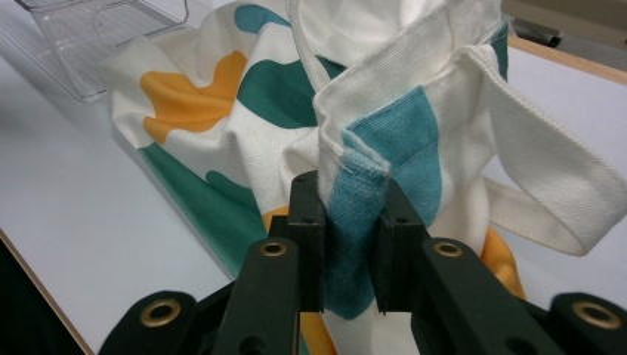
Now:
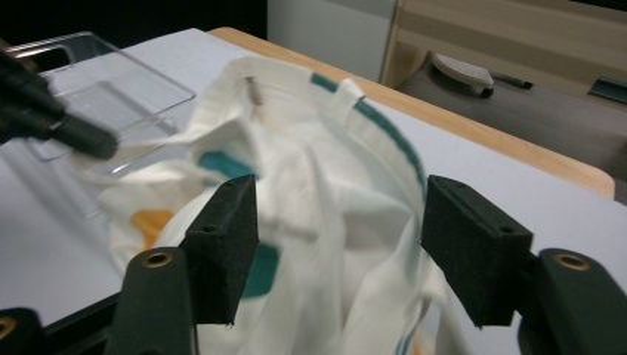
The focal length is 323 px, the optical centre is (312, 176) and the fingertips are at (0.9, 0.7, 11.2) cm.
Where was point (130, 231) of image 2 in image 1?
[138, 97]
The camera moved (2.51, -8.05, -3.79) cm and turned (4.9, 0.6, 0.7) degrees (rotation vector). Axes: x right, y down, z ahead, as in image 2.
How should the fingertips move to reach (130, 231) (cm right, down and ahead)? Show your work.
In image 1: (138, 97)
Lens distortion: small
Corrected for the turn = (138, 97) rotated by (-4.9, -0.6, -0.7) degrees = (136, 127)
Disparity in y = 127 - 231 = -104 px
Pixels from centre = 127 - 176 = -49 px
Depth = (focal length * move down - pixels from centre * move ahead) / disparity = (323 * (-8.05) - (-49) * (-3.79)) / (-104) = (-2600.15 - 185.71) / (-104) = -2785.86 / (-104) = 26.8 cm
Right of the camera: about -15.3 cm
Down from the camera: about 4.6 cm
From the fingertips = (right, down, depth) - fingertips = (-15.3, 4.6, 26.8) - (0.9, 0.7, 11.2) = (-16.2, 3.9, 15.6) cm
Between the fingers? no
